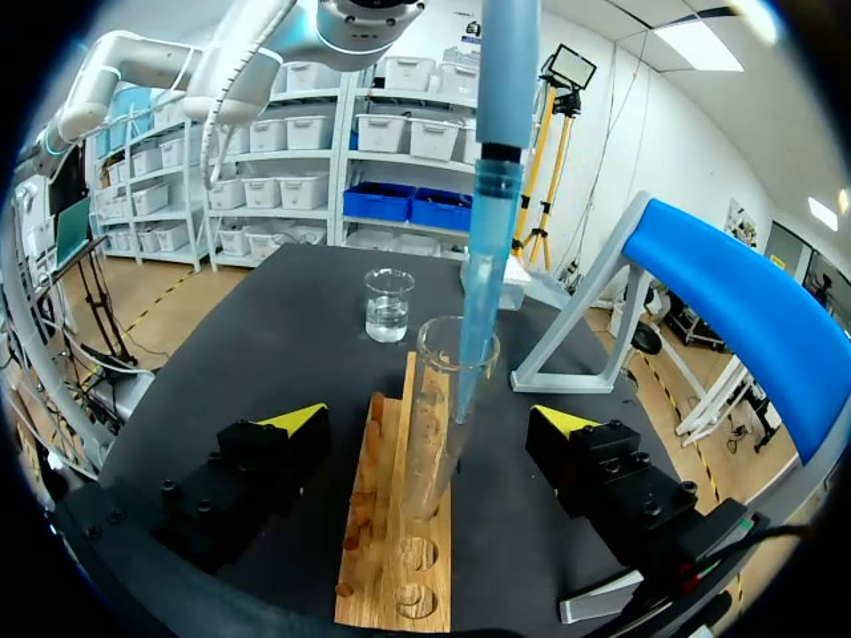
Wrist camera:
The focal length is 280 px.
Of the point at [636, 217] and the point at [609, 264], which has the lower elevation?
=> It's the point at [609, 264].
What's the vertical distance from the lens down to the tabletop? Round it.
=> It's 25 cm up.
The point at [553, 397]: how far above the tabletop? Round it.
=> It's 0 cm up.
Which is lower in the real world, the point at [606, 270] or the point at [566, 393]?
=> It's the point at [566, 393].
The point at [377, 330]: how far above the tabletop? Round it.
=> It's 2 cm up.
